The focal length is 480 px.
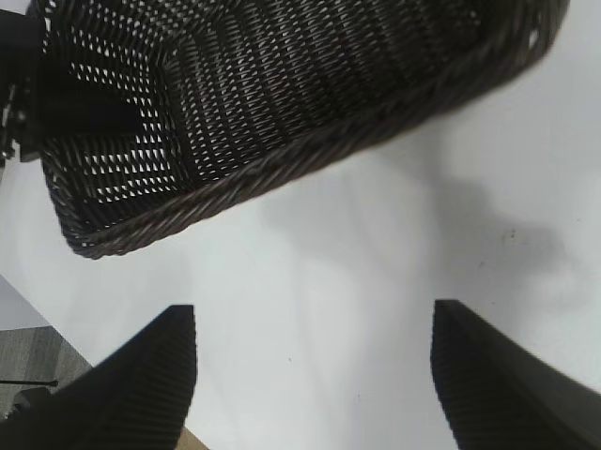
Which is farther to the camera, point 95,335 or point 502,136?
point 95,335

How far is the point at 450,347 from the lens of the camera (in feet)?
0.354

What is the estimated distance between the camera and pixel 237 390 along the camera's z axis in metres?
0.359

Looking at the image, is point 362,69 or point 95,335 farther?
point 95,335

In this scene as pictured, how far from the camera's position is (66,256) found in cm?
51.2

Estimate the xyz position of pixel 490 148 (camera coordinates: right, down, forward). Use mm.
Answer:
(110, -39, 286)

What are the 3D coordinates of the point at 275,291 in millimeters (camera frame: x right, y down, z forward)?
(-21, 56, 354)

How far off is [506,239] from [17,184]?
56.7 cm

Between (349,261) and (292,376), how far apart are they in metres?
0.090

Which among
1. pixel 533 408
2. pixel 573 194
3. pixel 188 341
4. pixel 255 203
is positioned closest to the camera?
pixel 533 408

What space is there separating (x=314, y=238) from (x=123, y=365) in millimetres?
258

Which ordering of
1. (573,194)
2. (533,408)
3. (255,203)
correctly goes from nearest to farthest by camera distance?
(533,408)
(573,194)
(255,203)

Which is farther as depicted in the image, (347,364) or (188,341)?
(347,364)

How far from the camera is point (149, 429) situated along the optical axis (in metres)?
0.091

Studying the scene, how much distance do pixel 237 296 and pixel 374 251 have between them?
120 mm

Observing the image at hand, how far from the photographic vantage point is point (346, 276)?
324mm

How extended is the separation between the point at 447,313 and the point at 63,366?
201.6cm

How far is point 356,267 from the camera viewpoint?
0.321 m

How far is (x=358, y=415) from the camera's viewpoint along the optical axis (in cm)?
30.4

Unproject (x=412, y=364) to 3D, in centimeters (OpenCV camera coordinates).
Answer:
(6.5, 9.0, 28.9)

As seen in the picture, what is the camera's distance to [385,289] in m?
0.307

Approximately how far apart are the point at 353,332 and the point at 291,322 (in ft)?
0.162

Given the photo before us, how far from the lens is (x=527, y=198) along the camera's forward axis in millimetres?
270
